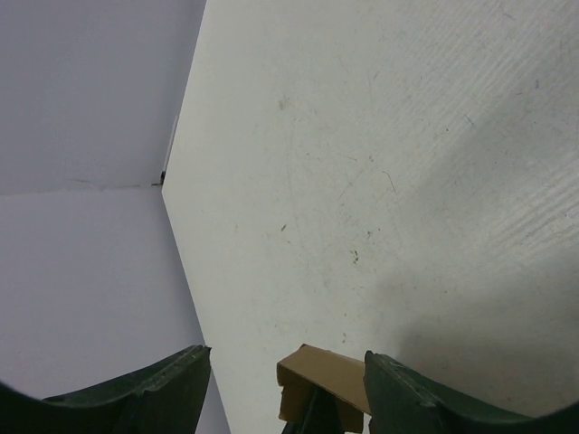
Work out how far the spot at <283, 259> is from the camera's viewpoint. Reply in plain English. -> In camera coordinates, the spot at <283, 259> has a depth of 15.3 in.
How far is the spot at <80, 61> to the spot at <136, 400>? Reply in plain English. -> The distance from the spot at <80, 61> to the spot at <136, 400> is 23.6 in.
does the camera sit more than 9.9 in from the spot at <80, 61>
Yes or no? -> Yes.
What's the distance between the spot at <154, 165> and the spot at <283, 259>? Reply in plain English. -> Between the spot at <154, 165> and the spot at <283, 259>, the distance is 20.8 in.
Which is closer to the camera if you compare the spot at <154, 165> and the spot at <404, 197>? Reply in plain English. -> When the spot at <154, 165> and the spot at <404, 197> are compared by distance to the camera, the closer is the spot at <404, 197>.
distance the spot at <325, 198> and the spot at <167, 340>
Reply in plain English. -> The vector from the spot at <325, 198> to the spot at <167, 340> has a length of 20.5 in.
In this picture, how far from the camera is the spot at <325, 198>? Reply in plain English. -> The distance from the camera to the spot at <325, 198> is 12.3 in.
